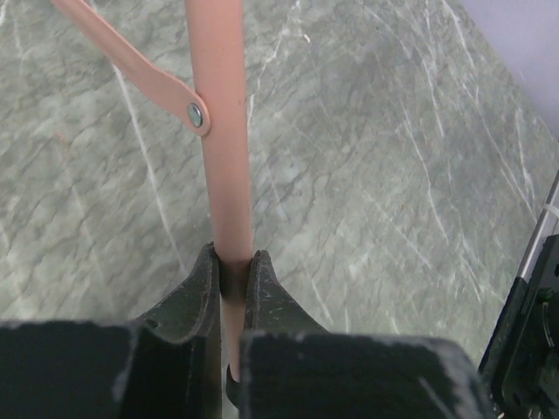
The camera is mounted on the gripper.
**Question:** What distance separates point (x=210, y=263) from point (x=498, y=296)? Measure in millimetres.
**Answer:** 305

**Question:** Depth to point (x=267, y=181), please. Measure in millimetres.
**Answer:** 243

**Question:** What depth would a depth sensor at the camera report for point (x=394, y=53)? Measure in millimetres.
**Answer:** 355

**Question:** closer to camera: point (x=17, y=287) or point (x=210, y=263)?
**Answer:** point (x=210, y=263)

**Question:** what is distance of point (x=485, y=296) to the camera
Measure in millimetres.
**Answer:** 323

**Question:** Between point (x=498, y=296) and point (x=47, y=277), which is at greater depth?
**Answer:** point (x=498, y=296)

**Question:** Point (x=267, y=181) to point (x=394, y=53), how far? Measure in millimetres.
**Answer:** 203

